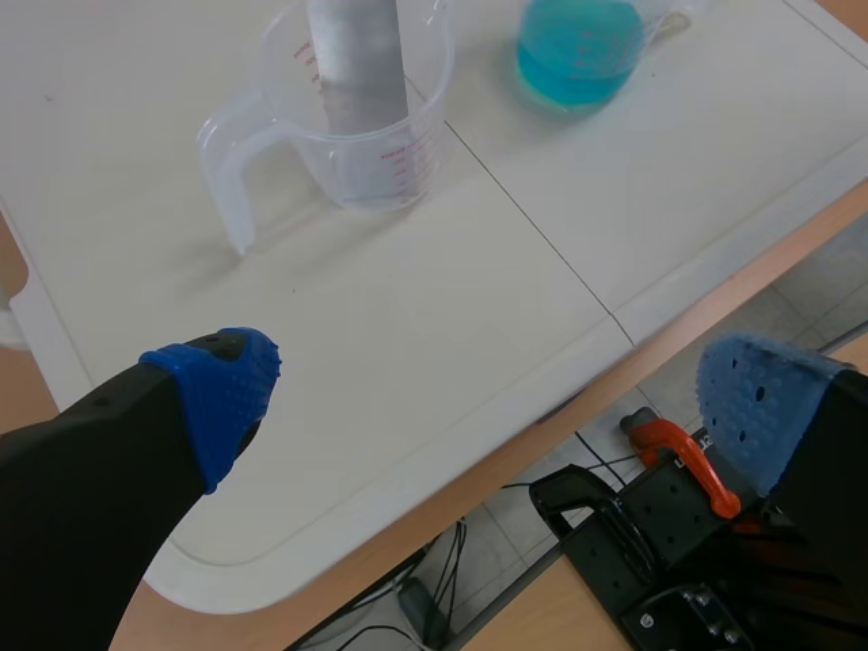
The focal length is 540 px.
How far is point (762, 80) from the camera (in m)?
0.343
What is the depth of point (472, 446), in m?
0.268
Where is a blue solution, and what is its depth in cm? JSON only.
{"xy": [579, 46], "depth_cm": 29.4}
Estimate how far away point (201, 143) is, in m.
0.240
